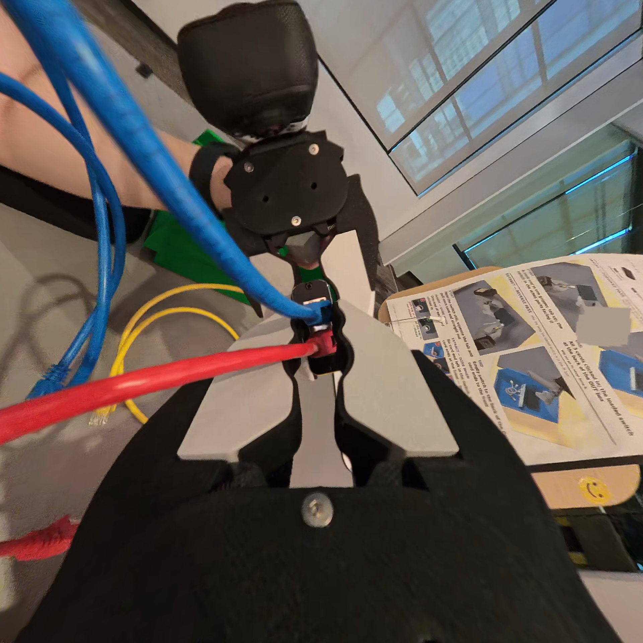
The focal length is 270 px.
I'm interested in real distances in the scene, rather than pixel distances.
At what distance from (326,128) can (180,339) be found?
293.6cm

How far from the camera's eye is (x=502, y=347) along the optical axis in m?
0.39

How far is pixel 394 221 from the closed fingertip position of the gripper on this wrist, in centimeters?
379.7

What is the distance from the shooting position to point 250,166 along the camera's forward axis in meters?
0.16

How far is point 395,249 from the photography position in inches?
141.23

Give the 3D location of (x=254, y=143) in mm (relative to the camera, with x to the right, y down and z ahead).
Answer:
(-40, -106, 161)

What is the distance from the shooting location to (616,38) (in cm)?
228.9

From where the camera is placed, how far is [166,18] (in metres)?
1.92

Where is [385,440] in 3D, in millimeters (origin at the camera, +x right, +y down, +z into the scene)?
(16, 29, 67)

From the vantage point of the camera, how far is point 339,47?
217.4 cm

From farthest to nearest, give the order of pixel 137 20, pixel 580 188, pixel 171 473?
1. pixel 580 188
2. pixel 137 20
3. pixel 171 473

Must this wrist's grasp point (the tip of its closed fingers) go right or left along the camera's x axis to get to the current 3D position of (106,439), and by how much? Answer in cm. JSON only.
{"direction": "left", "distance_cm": 19.3}

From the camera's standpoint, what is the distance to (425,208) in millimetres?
3440

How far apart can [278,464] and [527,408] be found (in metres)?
0.40

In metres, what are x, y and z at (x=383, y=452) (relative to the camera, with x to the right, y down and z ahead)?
(0.015, 0.032, 0.065)

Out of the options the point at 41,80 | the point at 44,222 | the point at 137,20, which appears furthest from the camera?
the point at 137,20

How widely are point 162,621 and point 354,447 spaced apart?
4.7 cm

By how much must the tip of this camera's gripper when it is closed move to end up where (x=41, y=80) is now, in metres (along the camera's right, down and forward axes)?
(-0.234, -0.196, 0.081)

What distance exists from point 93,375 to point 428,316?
45.3cm

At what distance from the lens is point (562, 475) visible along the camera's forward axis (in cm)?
30.7

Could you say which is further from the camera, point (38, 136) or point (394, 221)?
point (394, 221)

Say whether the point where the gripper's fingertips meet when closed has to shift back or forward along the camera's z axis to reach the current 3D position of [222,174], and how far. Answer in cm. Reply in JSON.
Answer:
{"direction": "forward", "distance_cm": 8.5}

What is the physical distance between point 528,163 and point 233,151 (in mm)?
3598

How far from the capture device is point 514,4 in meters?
2.08

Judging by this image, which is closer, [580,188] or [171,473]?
[171,473]

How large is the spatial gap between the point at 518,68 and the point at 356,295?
360.0cm
